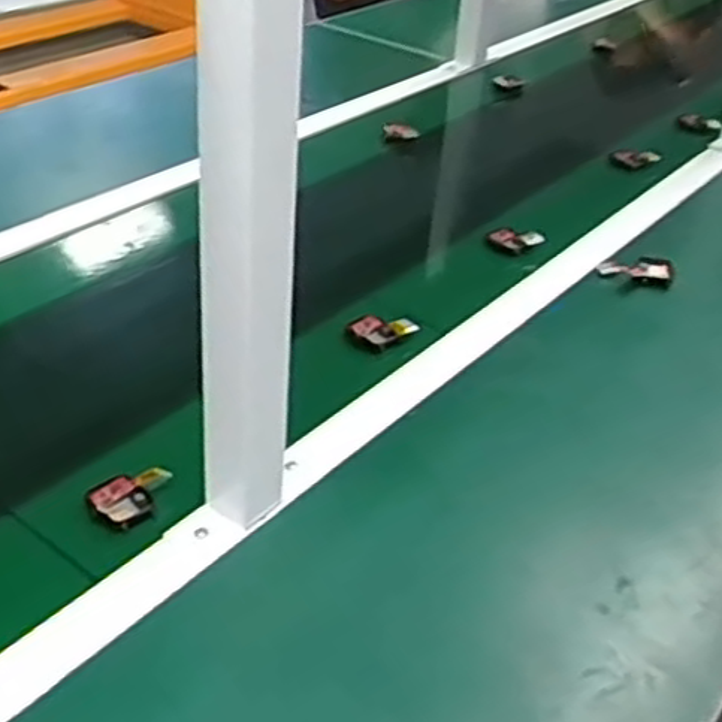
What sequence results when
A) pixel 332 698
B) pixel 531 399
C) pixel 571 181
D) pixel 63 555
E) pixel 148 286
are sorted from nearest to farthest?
pixel 332 698 → pixel 63 555 → pixel 531 399 → pixel 148 286 → pixel 571 181

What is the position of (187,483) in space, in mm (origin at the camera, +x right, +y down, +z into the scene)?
(-122, 86, 671)

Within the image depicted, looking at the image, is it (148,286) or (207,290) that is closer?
(207,290)

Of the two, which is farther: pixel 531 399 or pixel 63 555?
pixel 531 399

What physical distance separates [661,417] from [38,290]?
580mm

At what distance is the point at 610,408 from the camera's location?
0.750 meters

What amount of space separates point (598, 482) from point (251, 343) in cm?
28.4

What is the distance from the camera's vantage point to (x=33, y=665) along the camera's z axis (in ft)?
1.818

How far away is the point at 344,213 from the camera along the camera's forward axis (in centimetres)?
162.7

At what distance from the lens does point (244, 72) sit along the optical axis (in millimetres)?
479

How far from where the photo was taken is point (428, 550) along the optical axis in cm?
64.7

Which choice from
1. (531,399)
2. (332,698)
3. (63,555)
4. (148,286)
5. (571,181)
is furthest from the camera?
(571,181)

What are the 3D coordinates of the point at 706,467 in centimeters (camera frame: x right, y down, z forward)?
(25.6, 7.8, 72.2)

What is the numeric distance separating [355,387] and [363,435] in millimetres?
136

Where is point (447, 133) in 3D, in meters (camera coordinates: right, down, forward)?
(0.132, -0.346, 1.452)

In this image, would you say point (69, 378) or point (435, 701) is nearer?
point (435, 701)

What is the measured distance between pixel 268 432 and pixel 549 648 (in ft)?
0.726

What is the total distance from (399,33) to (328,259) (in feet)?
1.326

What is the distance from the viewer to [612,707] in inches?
22.15

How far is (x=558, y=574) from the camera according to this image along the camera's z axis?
24.94 inches

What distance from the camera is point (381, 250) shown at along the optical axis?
162.6 cm

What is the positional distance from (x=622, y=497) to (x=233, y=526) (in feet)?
0.907

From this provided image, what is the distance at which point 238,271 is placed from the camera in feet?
1.810
